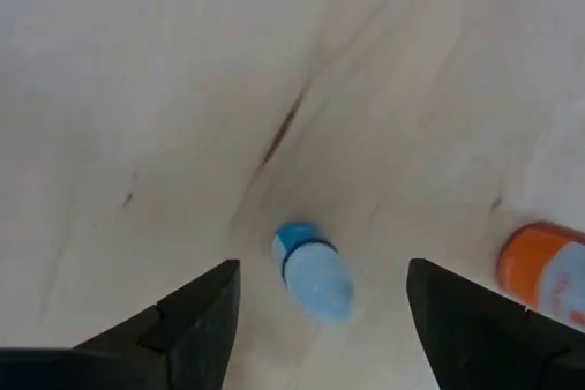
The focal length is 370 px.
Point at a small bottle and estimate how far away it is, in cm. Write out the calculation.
Pixel: (313, 269)
Edge pixels: (287, 288), (339, 255)
Size in pixels = sqrt((339 - 287)^2 + (288 - 255)^2) = 62 px
True size: about 1.8 cm
Distance = focal length * true size / size in pixels = 370 * 1.8 / 62 = 10.7 cm
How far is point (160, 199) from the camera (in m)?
0.127
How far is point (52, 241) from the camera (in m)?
0.123
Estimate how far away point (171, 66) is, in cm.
11.7
